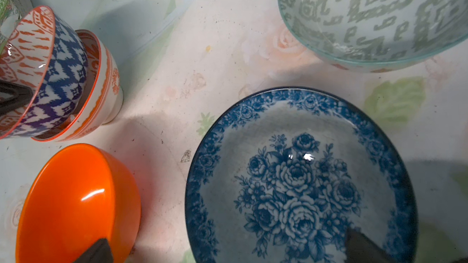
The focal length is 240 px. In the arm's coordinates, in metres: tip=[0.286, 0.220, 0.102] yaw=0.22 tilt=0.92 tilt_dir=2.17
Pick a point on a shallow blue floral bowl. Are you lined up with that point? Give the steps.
Shallow blue floral bowl: pixel (296, 202)
Where the gripper would land if lowered vertically: (276, 230)
Offset right in the picture ≈ 0.014 m
Offset up in the picture ≈ 0.017 m
Picture right, in the arm's axes = (cos(yaw), sin(yaw)) = (cos(0.22), sin(0.22)) = (0.976, 0.218)
Picture up, in the arm's axes = (-sin(yaw), cos(yaw)) = (-0.218, 0.976)
Move = offset right · picture right + offset up · picture up = 0.014 · (0.976, 0.218) + 0.017 · (-0.218, 0.976) = (0.010, 0.020) m
New position = tip + move = (0.286, 0.220) + (0.010, 0.020) = (0.296, 0.240) m
Distance to move = √(0.010² + 0.020²) = 0.022 m
Lined up (within 0.02 m)? 0.022 ≥ 0.02, so no
